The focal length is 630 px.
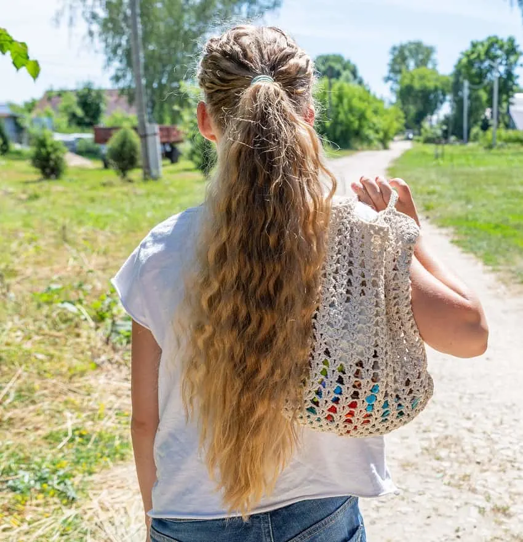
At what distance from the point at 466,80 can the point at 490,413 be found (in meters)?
67.7

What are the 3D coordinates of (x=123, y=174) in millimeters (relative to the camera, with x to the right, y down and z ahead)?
(-4996, -3510, 22859)

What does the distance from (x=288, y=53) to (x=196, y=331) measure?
588 mm

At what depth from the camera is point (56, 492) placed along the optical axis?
3162 millimetres

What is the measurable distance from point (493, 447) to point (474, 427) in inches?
10.2

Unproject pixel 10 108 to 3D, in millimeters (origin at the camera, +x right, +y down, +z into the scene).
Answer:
(-24047, -15579, 60344)

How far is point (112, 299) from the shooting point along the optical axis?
547 centimetres

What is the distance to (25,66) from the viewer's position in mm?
2180

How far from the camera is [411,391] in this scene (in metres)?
1.21

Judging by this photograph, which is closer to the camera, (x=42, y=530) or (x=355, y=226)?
(x=355, y=226)

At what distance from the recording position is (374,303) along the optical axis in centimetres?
116

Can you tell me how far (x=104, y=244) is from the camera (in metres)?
8.96

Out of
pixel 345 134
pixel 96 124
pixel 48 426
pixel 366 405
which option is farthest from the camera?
pixel 96 124

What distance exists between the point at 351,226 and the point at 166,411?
0.54 meters

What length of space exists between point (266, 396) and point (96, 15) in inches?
1166

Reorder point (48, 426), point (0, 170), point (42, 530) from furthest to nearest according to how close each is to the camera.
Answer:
point (0, 170)
point (48, 426)
point (42, 530)

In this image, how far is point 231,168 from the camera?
1196mm

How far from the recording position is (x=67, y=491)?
314cm

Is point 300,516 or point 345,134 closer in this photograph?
point 300,516

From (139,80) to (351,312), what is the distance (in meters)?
19.3

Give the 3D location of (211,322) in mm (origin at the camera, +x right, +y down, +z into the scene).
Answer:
(-94, 97, 1196)

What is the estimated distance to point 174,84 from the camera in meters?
34.5

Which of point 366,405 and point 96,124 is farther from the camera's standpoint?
point 96,124
